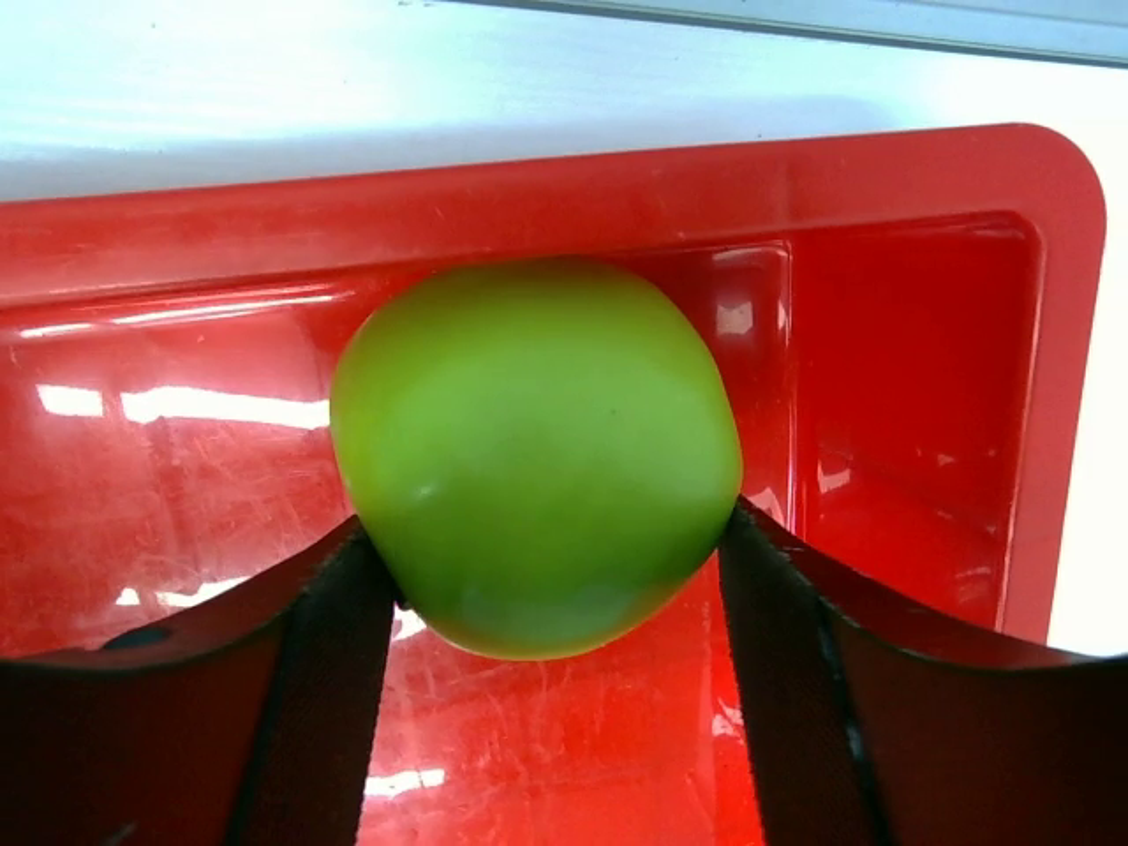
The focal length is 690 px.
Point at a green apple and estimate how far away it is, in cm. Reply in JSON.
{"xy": [538, 448], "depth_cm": 10.9}
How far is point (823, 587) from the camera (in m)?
0.09
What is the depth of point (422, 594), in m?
0.12
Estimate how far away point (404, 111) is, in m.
0.17
